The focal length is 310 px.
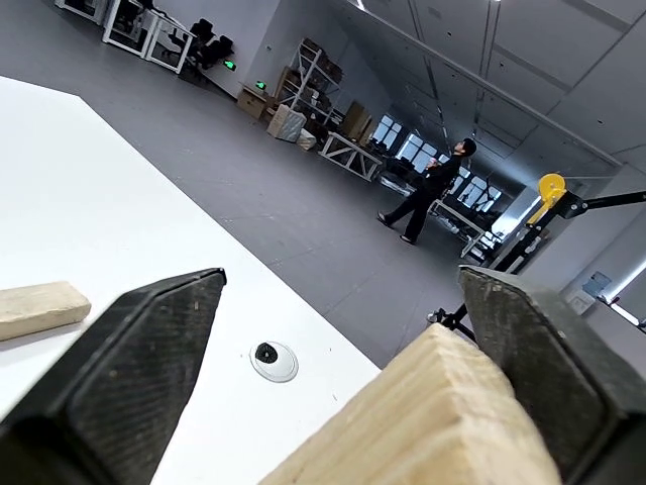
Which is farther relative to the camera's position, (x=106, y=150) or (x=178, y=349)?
(x=106, y=150)

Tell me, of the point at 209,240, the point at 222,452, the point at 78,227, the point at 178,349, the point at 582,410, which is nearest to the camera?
the point at 582,410

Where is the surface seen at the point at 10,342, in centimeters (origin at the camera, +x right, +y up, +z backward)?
(-24.3, -6.3, -22.9)

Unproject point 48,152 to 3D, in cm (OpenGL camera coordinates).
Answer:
(-42.0, 15.8, -45.3)

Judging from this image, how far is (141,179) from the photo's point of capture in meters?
0.54

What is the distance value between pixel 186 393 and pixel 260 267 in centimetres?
43.8

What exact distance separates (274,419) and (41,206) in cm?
36.5

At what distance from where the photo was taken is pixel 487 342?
0.08 m

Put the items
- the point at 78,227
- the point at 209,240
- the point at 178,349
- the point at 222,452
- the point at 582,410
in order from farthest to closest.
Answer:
the point at 209,240, the point at 78,227, the point at 222,452, the point at 178,349, the point at 582,410

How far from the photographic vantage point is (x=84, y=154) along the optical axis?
50.1cm

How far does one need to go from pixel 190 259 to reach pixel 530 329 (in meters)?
0.44

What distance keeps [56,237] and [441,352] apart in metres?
0.42

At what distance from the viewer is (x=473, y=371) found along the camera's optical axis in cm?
6.7

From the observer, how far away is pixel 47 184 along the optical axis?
39.6 cm

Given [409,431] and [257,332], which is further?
[257,332]

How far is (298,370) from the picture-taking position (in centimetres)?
36.7

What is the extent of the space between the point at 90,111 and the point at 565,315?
867 mm

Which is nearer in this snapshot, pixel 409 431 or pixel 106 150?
pixel 409 431

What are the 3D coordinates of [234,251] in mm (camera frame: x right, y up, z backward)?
(-159, 12, -508)

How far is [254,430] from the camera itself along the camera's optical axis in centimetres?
27.9

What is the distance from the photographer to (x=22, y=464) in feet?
0.14

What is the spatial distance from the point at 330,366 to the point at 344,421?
1.125 feet

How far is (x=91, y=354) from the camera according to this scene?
0.178 feet
